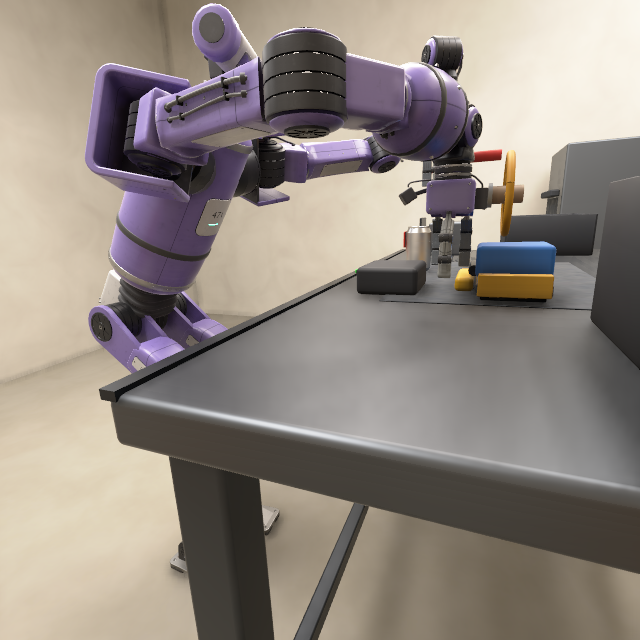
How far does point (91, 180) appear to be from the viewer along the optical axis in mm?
2964

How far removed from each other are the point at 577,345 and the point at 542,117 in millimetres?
2894

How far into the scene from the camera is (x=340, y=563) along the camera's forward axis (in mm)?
793

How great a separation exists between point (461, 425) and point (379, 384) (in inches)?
3.56

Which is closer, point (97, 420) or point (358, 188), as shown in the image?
point (97, 420)

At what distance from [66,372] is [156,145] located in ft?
8.528

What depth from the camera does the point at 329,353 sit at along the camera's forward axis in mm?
443

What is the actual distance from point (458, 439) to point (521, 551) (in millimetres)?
1133

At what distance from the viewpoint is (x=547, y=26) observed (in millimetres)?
2502

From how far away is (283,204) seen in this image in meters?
3.520

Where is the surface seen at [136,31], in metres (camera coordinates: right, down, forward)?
(-1.559, -2.451, 3.255)

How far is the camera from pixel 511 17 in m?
2.560

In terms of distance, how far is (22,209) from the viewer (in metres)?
2.533

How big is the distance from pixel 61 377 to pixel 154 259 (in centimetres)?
218.8

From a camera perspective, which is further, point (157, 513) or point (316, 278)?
point (316, 278)

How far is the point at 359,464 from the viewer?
0.268 m

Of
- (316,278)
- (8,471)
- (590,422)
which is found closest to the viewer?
(590,422)

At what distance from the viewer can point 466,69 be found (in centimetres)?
272.8

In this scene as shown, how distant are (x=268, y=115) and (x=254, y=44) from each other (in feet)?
11.655

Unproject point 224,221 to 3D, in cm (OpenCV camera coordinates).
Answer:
(-94.8, -97.8, 380.4)

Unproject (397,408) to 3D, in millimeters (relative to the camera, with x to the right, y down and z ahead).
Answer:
(63, 72, 310)

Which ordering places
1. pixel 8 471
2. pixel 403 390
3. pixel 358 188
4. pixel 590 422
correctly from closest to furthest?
1. pixel 590 422
2. pixel 403 390
3. pixel 8 471
4. pixel 358 188

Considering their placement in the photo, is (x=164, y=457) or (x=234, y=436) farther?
(x=164, y=457)
